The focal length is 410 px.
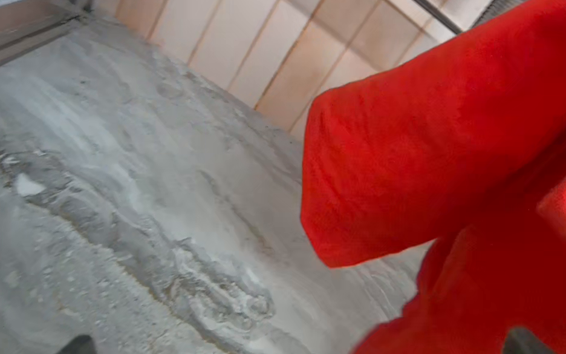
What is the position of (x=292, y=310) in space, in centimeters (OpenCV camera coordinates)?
(1.0, 11.3, 40.0)

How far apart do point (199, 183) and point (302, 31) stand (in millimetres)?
265

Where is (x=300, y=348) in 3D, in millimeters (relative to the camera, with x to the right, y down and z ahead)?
(16, 137, 376)

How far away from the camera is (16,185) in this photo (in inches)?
12.89

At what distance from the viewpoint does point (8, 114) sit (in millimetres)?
363

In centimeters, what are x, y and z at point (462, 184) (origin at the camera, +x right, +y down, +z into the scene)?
(8.3, 0.3, 18.5)

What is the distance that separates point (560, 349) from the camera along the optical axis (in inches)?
6.98

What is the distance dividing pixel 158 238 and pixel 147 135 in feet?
0.411

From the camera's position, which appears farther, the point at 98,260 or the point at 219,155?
the point at 219,155

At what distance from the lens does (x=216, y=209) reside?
428 mm

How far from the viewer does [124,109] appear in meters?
0.450

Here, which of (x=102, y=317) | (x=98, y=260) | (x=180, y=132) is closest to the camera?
(x=102, y=317)

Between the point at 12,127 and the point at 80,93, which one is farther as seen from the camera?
the point at 80,93

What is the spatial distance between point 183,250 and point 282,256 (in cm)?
10.8

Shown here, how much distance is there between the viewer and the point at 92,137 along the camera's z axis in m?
0.400

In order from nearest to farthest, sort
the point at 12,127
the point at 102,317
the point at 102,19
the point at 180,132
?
the point at 102,317 → the point at 12,127 → the point at 180,132 → the point at 102,19

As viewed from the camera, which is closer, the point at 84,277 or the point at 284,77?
the point at 84,277

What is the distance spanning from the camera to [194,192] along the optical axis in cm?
42.6

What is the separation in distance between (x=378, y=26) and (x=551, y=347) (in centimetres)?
45.8

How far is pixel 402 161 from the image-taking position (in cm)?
19.0

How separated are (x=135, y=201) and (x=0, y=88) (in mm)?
158

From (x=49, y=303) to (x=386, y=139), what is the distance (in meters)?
0.243

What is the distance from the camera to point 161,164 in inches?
16.80
